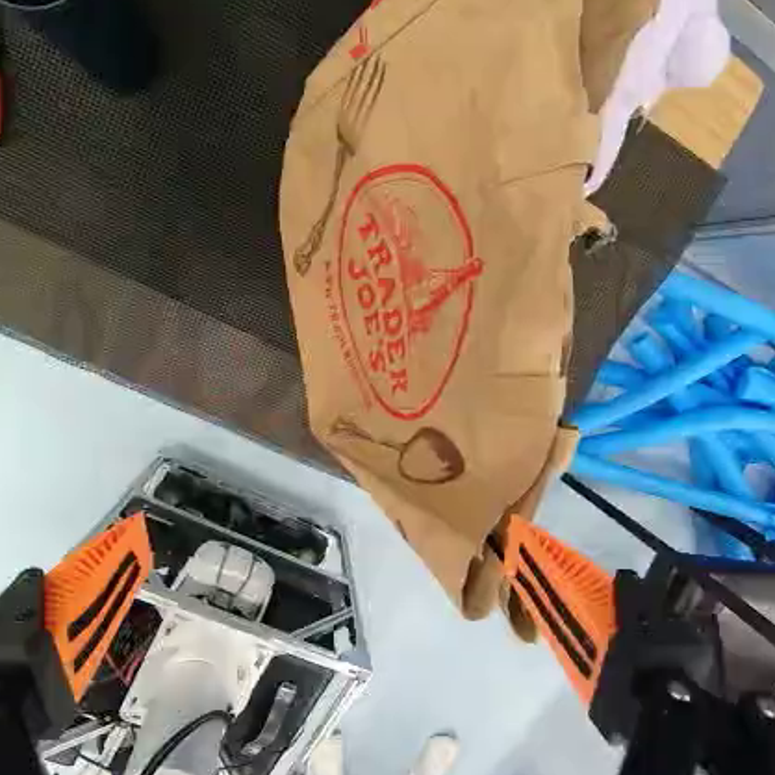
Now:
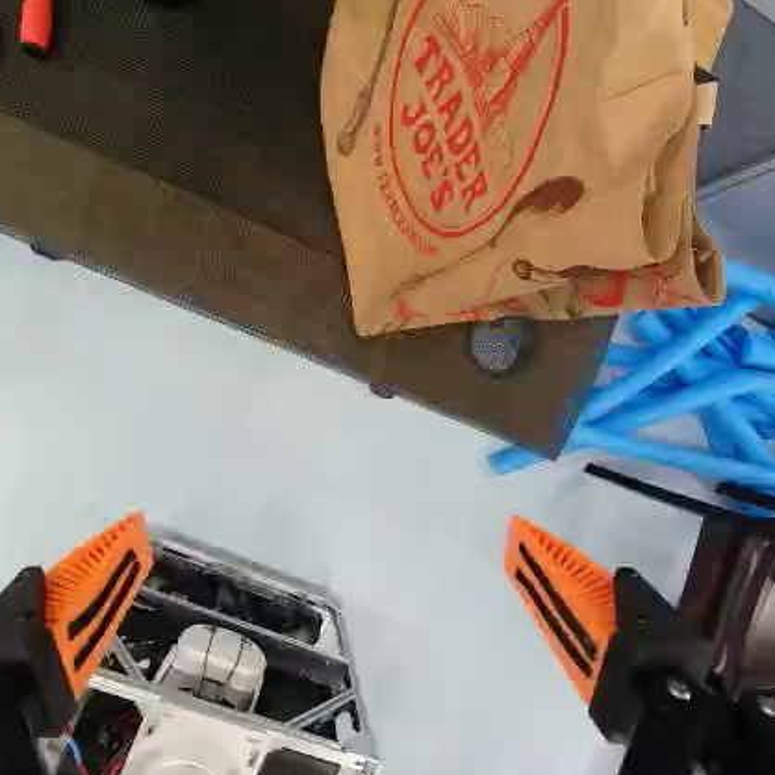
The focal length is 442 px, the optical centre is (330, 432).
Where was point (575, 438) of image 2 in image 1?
hidden
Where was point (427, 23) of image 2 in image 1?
[367, 201]
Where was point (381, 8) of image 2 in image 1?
[328, 165]
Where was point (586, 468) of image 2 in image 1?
[565, 477]
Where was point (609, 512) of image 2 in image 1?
[580, 519]
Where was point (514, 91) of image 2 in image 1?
[431, 321]
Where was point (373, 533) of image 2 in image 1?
[352, 522]
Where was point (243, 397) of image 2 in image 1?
hidden
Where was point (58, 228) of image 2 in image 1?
[25, 321]
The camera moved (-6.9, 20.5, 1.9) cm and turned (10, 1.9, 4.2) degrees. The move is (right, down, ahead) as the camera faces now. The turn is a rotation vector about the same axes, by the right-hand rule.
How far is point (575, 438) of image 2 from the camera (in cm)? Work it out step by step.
Match in image 1: hidden, so can't triangulate
Depth by eye ≈ 107.7 cm
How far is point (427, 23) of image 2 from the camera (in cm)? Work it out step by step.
Match in image 1: (367, 201)
Lens distortion: too large to triangulate
Depth by eye ≈ 33.7 cm
